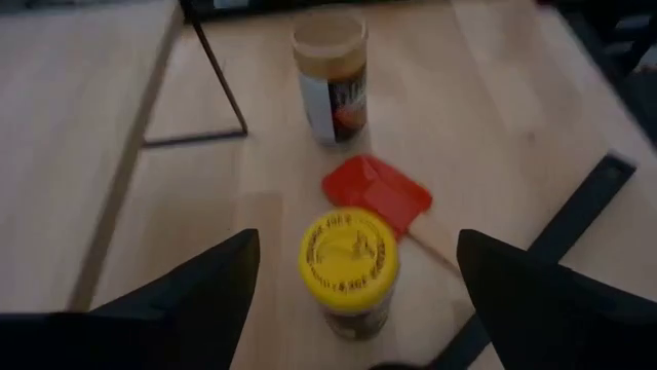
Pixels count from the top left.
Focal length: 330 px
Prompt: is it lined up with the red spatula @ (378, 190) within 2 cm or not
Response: no

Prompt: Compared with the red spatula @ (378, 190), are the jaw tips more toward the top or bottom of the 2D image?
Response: bottom

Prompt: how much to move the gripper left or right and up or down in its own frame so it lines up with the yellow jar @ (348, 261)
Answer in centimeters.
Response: left by 0.2 cm and down by 2.7 cm

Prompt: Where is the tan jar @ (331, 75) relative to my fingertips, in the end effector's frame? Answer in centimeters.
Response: left by 1.1 cm, up by 5.0 cm and forward by 16.9 cm

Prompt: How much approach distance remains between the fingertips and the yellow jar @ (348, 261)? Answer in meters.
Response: 0.034 m

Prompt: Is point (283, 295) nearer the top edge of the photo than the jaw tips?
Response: no

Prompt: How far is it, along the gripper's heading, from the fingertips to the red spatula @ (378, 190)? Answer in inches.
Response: 6.9 in

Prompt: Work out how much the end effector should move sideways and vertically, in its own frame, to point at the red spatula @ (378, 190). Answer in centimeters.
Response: right by 3.1 cm and down by 4.6 cm

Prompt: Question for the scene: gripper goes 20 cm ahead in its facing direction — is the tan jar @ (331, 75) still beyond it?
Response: no

